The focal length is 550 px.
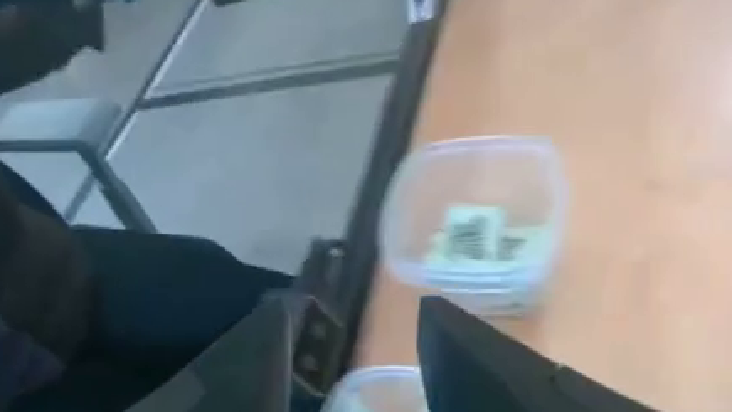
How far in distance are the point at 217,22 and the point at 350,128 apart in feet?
4.16

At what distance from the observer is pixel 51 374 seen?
1.913ft

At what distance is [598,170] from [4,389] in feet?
1.98

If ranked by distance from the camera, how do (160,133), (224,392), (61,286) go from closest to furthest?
(224,392), (61,286), (160,133)

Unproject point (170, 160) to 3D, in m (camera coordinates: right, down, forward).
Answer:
(-0.723, -0.168, 1.961)

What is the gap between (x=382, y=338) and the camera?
0.29 metres

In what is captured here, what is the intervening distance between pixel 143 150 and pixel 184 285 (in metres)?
1.55

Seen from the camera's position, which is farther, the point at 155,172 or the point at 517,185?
the point at 155,172

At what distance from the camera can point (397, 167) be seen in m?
0.38

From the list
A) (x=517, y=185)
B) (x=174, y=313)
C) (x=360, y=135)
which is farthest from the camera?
(x=360, y=135)

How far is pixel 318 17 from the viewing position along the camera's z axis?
2280 mm

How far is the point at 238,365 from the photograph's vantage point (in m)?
0.07

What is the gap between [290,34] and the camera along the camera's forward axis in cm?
226.8

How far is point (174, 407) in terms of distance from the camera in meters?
0.06

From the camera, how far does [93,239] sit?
2.307 feet

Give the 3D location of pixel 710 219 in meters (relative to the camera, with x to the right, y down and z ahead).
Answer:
(0.166, 0.007, 0.282)

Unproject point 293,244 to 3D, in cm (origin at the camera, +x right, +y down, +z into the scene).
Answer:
(-19.9, 10.6, 146.5)

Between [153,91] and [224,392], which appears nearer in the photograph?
[224,392]

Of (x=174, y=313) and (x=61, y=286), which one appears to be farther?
(x=174, y=313)

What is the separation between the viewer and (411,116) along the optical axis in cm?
40.5

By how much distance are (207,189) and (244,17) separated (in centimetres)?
112.1

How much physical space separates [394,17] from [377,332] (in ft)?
1.02

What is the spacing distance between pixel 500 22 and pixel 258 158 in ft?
4.64
